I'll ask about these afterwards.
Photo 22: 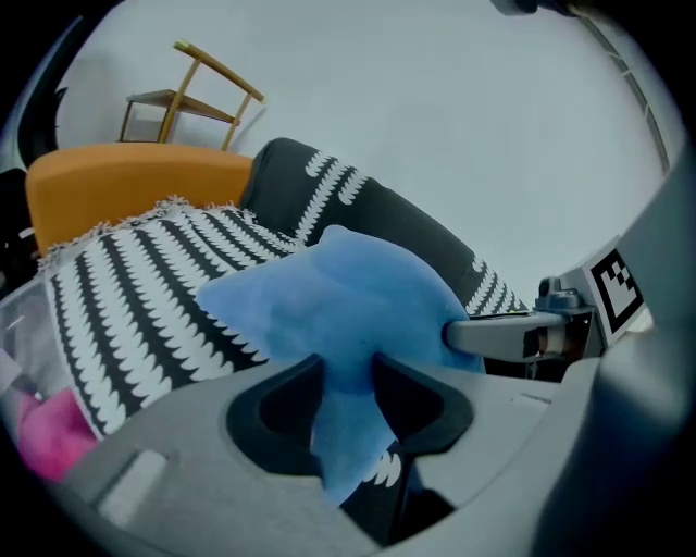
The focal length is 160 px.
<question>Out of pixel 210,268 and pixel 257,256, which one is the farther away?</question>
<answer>Pixel 257,256</answer>
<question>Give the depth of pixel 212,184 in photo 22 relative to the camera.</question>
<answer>319 millimeters</answer>
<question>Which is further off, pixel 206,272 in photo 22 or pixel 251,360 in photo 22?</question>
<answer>Pixel 206,272 in photo 22</answer>
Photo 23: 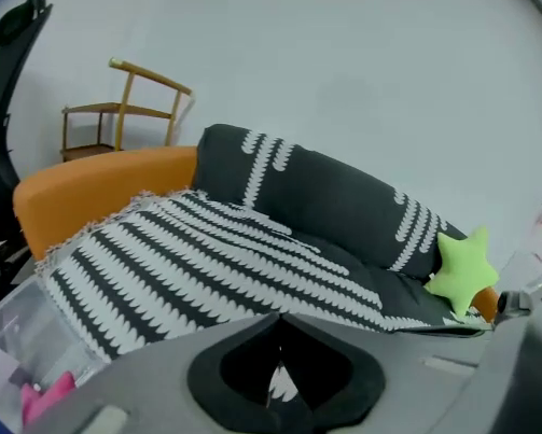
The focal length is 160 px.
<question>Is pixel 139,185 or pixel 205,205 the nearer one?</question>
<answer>Pixel 139,185</answer>
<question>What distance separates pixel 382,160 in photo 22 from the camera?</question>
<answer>433 millimeters</answer>
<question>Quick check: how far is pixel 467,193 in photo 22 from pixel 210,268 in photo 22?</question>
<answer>678 millimeters</answer>
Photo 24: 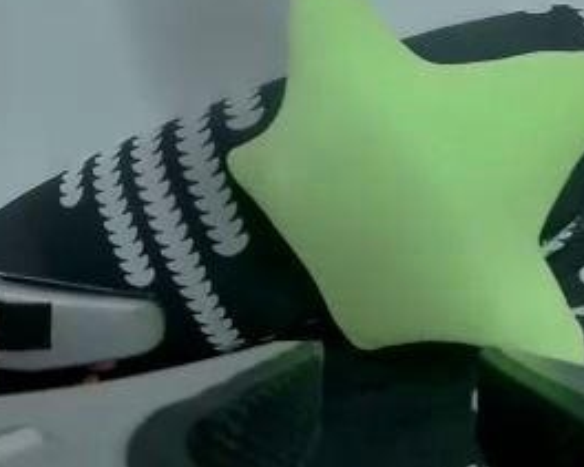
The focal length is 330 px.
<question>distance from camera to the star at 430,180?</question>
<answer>183 millimeters</answer>
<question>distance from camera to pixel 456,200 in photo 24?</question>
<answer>182 millimeters</answer>
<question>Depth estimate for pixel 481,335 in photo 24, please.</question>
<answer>200 millimeters</answer>
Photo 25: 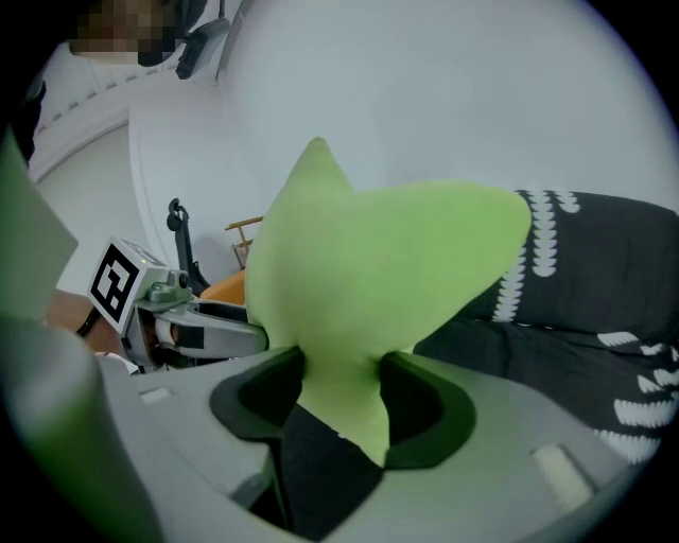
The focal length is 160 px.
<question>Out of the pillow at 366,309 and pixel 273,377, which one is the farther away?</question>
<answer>The pillow at 366,309</answer>
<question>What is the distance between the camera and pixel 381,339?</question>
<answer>80 millimeters</answer>
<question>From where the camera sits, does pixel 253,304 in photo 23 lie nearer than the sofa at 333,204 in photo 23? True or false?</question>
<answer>True</answer>
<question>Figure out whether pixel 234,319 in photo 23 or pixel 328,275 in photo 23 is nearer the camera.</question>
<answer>Pixel 234,319 in photo 23</answer>
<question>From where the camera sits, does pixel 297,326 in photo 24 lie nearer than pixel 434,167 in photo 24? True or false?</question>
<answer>False</answer>
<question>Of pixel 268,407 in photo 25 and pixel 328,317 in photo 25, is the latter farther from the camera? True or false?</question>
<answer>True</answer>
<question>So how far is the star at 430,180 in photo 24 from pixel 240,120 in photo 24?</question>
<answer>247 millimeters</answer>
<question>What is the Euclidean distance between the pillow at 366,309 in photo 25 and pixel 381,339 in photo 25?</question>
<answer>19 millimeters</answer>
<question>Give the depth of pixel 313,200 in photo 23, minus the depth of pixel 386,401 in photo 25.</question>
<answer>473 millimeters</answer>
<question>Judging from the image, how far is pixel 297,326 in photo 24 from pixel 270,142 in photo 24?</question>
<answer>234 millimeters</answer>
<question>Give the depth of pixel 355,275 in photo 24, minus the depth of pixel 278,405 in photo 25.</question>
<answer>183 millimeters</answer>
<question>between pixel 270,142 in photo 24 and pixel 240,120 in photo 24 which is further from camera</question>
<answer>Pixel 240,120 in photo 24</answer>
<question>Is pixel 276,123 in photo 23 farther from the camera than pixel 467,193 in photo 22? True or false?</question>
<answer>True</answer>
